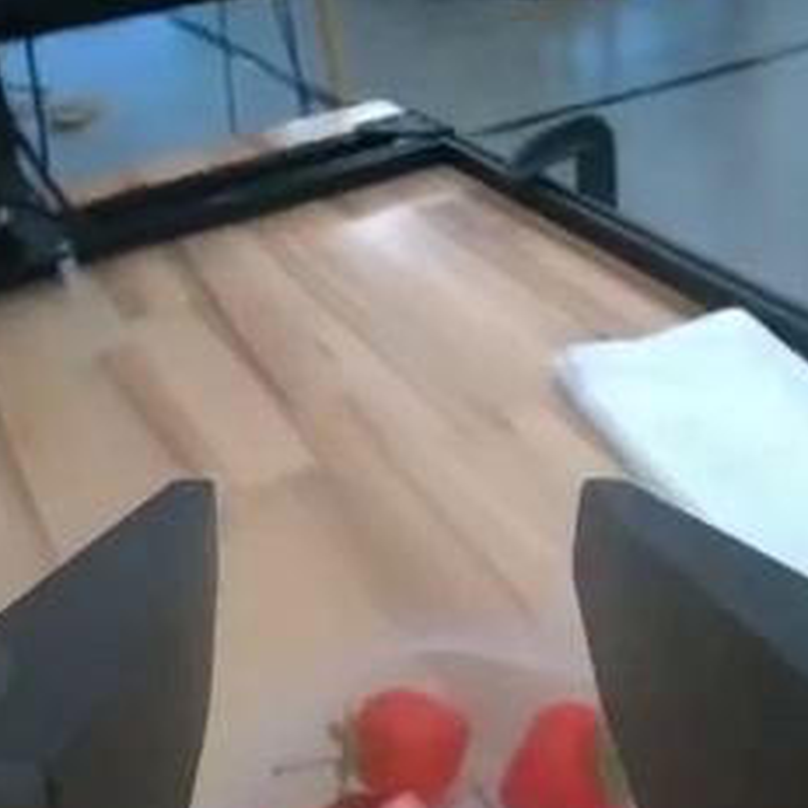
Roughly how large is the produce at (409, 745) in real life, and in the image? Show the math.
Actual size: about 4.1 cm
Edge pixels: (341, 745), (466, 745)
Size in pixels = 466 - 341 = 125 px
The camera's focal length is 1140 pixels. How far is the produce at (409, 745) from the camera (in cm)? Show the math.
Distance = focal length * actual size / size in pixels = 1140 * 4.1 / 125 = 37.4 cm
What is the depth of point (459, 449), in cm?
55.8
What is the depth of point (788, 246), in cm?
241.4
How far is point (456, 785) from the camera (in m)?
0.359
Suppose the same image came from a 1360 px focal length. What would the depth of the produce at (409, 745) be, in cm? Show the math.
Distance = focal length * actual size / size in pixels = 1360 * 4.1 / 125 = 44.6 cm
